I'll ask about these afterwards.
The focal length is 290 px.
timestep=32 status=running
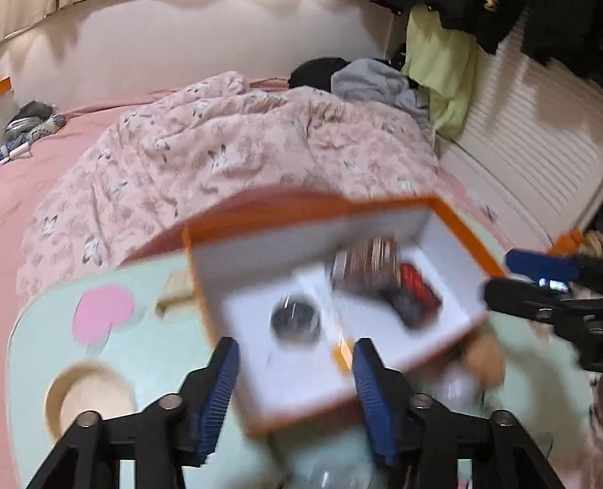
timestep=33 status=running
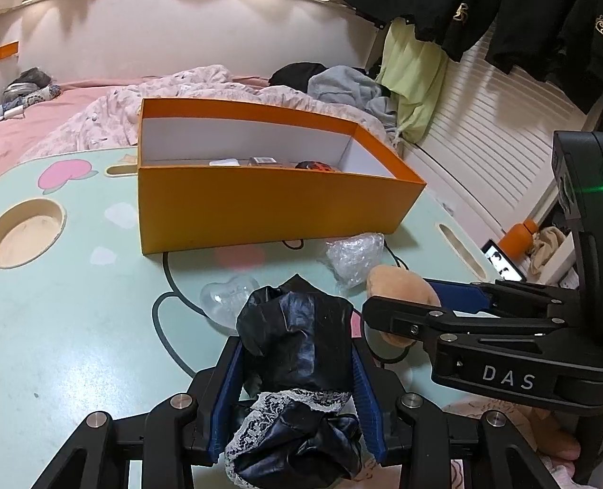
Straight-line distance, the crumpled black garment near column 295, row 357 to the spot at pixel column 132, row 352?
Around 3.7 in, point to point.
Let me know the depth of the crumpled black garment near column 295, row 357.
3.9 in from the camera.
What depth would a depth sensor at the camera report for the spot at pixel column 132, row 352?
The camera is 5.0 in from the spot at pixel column 132, row 352.
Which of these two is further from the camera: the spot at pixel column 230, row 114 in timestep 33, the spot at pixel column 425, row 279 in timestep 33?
The spot at pixel column 230, row 114 in timestep 33 is the more distant one.
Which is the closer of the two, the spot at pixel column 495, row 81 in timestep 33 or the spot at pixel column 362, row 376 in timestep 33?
The spot at pixel column 362, row 376 in timestep 33.
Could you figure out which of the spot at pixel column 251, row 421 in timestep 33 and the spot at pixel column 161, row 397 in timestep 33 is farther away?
Farther: the spot at pixel column 161, row 397 in timestep 33
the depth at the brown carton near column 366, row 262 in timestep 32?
It's about 9.1 in away.
